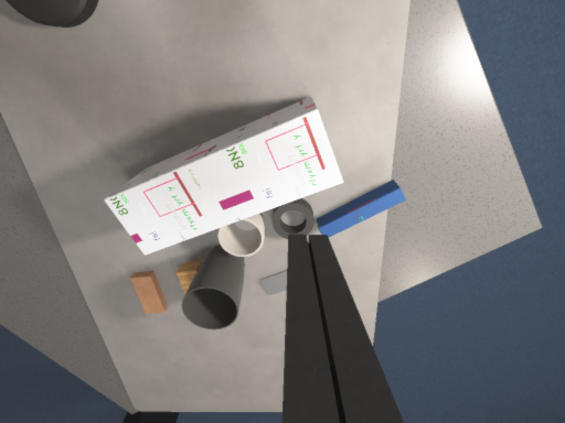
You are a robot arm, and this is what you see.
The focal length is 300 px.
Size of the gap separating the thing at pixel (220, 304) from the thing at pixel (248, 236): 0.015m
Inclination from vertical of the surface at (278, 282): 90°
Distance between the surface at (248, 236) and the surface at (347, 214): 0.124m
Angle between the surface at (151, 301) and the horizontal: 0°
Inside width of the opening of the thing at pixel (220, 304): 0.058m
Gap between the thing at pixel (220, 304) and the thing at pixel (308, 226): 0.060m
